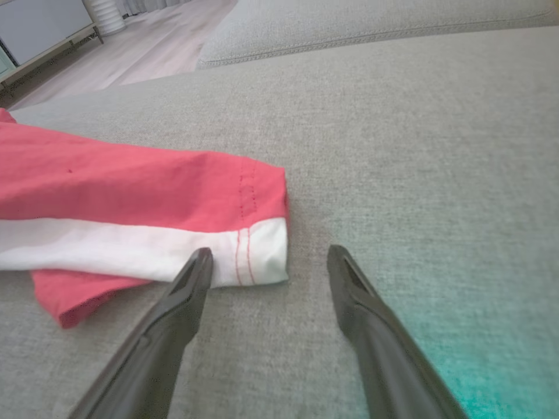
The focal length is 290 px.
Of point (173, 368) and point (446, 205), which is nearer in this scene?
point (173, 368)

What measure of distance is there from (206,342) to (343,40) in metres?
0.453

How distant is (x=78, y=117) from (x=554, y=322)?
1.074 feet

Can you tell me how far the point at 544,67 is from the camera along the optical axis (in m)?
0.176

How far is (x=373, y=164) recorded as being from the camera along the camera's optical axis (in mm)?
131

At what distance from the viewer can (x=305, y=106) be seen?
17.9 cm

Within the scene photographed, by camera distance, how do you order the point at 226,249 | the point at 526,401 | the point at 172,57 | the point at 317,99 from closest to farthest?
the point at 526,401
the point at 226,249
the point at 317,99
the point at 172,57

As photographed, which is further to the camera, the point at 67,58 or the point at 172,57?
the point at 67,58

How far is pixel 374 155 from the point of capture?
0.135 meters

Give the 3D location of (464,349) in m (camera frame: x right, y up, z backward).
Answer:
(0.051, -0.038, -0.076)

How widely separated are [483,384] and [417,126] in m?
0.115

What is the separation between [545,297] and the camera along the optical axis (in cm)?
8.2

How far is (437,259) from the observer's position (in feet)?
0.313

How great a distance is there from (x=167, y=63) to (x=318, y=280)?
1.944m

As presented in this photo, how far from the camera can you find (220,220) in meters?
0.108

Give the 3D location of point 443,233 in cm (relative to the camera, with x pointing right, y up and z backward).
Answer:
(5.7, -0.8, -10.2)

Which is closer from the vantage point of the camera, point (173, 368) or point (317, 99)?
point (173, 368)

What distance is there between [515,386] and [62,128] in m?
0.314

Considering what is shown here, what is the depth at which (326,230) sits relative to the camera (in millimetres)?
109

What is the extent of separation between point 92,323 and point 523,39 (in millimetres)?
318

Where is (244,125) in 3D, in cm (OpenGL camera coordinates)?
(-2.1, 4.9, -17.3)

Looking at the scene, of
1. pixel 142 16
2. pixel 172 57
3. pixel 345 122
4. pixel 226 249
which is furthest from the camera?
pixel 142 16

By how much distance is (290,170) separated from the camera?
0.137 metres
